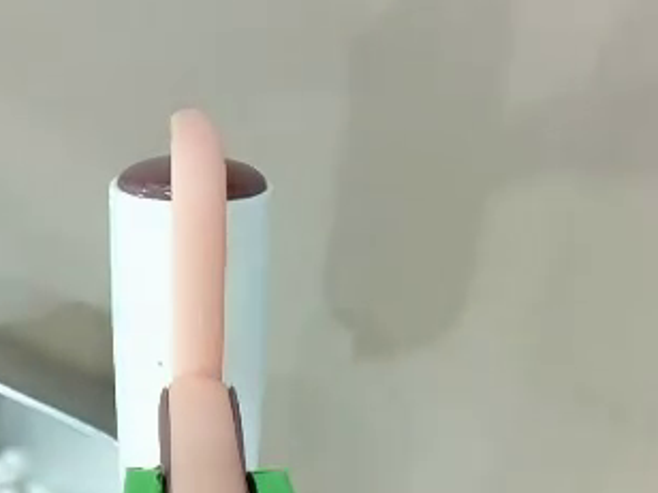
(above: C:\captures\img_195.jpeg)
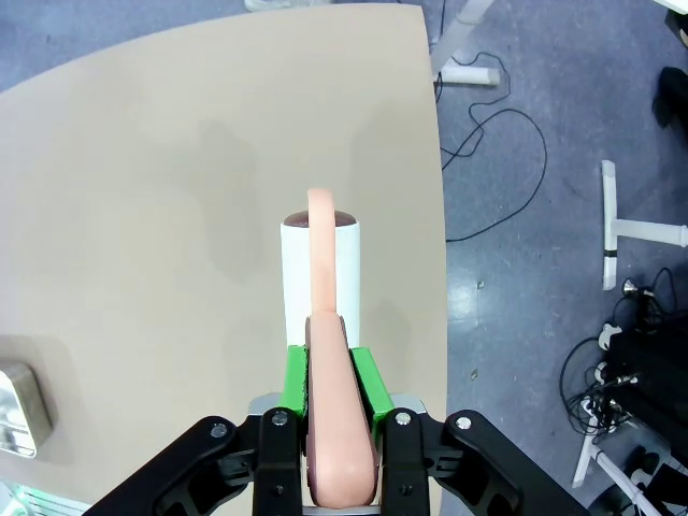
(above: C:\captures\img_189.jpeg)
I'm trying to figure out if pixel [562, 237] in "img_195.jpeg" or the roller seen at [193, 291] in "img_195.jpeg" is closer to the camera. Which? the roller seen at [193, 291] in "img_195.jpeg"
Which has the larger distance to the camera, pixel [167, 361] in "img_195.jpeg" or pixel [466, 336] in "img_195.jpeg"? pixel [466, 336] in "img_195.jpeg"
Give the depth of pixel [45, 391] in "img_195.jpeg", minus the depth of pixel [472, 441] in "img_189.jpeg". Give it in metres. 0.237m
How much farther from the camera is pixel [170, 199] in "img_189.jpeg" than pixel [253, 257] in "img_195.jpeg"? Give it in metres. 0.174m
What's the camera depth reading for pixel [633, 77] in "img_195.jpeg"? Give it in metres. 0.257m
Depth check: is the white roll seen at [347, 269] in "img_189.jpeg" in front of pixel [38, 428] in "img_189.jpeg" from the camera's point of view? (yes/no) yes
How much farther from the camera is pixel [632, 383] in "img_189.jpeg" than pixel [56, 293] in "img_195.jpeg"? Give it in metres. 0.747m
